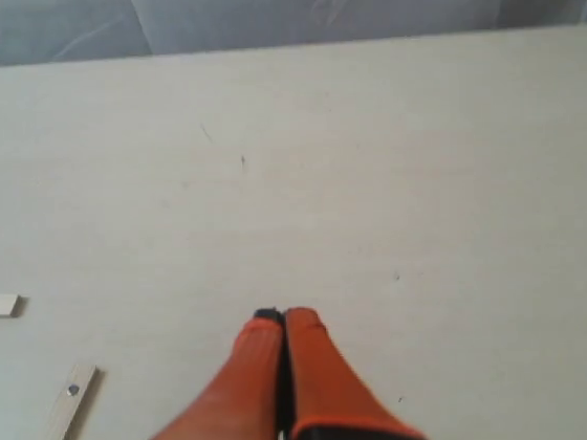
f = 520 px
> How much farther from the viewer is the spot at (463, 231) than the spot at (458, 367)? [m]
Approximately 0.065 m
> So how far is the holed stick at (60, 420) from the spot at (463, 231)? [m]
Approximately 0.324 m
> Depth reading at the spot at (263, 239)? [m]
Approximately 0.426 m
